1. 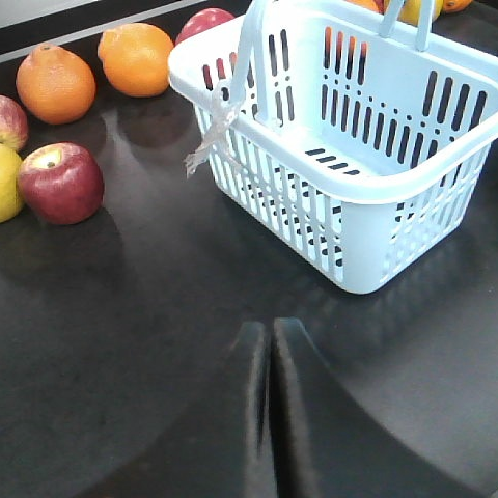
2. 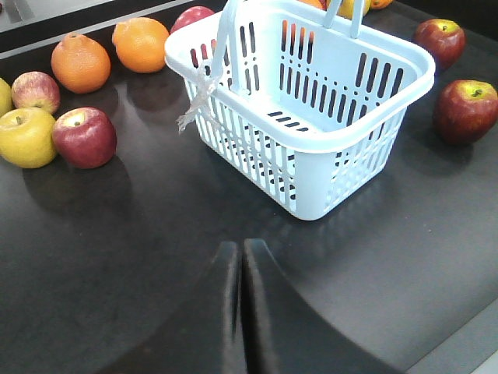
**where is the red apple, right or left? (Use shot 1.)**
Left

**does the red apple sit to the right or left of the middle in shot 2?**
Left

